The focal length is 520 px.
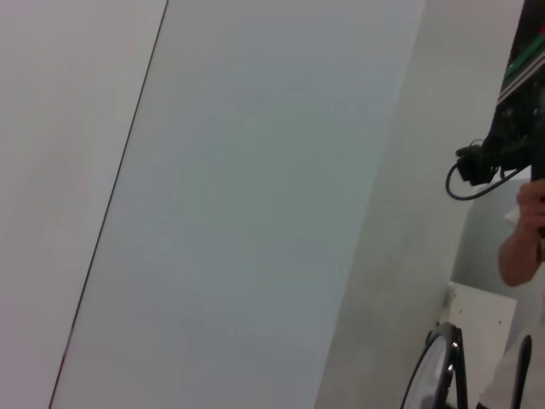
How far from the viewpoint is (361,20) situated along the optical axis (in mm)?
802

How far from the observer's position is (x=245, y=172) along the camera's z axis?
795 millimetres

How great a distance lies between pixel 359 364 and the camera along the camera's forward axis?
170.7 cm

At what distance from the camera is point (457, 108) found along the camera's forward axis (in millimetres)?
1797

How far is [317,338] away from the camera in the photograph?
0.778m

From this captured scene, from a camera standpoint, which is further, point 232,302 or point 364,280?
point 364,280

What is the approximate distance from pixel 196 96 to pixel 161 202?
6.80 inches

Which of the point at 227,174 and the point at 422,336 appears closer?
the point at 227,174

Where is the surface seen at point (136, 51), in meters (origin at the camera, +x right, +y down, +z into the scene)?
(-0.190, -0.228, 0.765)

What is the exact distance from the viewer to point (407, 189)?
1.766m

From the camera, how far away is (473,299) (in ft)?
5.609

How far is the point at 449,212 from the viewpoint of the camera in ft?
5.791

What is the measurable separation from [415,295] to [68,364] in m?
1.235

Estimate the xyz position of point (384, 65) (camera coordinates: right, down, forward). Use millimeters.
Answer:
(180, -218, 799)

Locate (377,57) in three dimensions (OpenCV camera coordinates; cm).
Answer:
(17.0, -23.0, 79.9)

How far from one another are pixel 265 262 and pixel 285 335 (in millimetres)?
112

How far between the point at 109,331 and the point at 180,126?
13.01 inches

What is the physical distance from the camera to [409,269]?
5.703 ft

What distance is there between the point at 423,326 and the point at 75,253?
1.306m

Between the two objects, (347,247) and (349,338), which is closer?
(347,247)

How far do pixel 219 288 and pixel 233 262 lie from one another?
0.045 m
